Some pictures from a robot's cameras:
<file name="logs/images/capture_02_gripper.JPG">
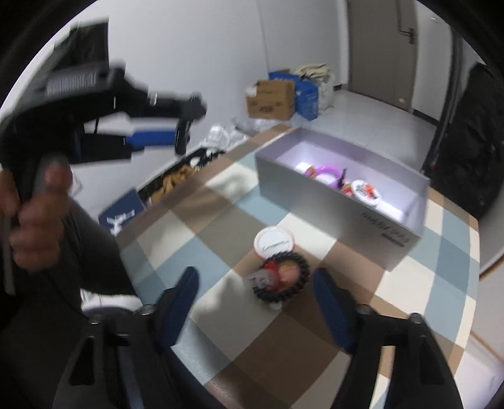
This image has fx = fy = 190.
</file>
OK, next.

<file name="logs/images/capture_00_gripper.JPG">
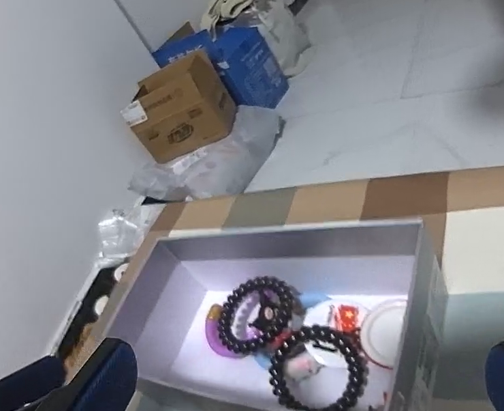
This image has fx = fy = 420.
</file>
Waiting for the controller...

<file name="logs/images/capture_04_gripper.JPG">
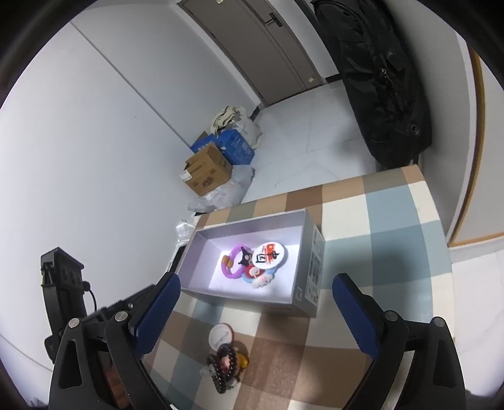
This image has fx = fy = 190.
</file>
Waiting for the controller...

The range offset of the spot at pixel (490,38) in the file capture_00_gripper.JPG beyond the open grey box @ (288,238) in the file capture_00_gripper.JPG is nine hundred seventeen millimetres.
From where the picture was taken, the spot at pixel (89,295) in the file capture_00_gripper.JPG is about one thousand one hundred four millimetres away.
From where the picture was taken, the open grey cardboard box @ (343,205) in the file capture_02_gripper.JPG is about one hundred fifty-eight millimetres away.
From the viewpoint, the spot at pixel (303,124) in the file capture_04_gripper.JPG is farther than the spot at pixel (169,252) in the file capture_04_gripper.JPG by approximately two hundred ninety-nine millimetres.
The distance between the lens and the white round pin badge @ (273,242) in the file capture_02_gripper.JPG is one hundred ninety-eight millimetres.
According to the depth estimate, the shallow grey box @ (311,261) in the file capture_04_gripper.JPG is one hundred eighty-three millimetres from the camera.
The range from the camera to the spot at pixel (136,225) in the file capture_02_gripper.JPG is two hundred forty-one millimetres.
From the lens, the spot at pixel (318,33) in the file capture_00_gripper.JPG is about one thousand eight hundred twelve millimetres away.
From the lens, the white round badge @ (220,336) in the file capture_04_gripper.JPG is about two hundred nineteen millimetres away.
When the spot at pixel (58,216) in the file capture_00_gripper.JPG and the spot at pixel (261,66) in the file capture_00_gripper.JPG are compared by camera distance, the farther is the spot at pixel (261,66) in the file capture_00_gripper.JPG.
